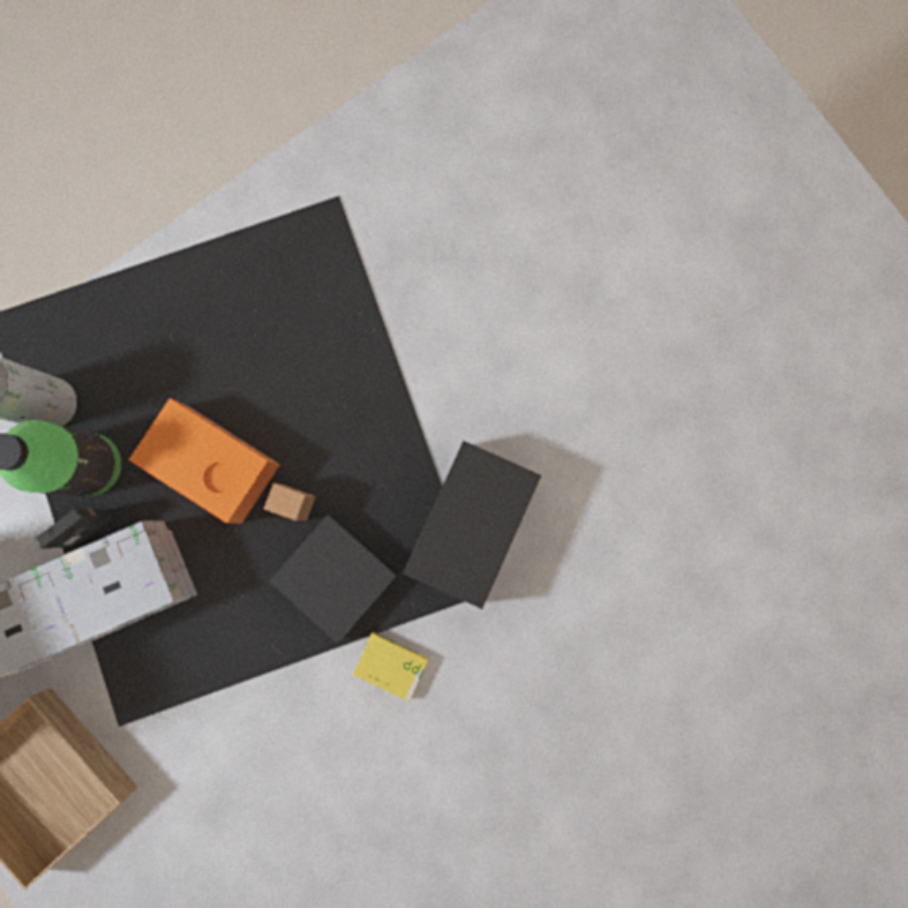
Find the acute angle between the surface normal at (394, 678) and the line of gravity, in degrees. 0
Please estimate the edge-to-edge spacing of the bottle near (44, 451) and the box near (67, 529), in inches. 0.7
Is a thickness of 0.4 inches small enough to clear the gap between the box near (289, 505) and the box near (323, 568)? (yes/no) yes
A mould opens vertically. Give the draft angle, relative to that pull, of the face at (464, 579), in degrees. 90
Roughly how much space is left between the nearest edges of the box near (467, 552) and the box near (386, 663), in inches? 2.7
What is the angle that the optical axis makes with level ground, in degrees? 85
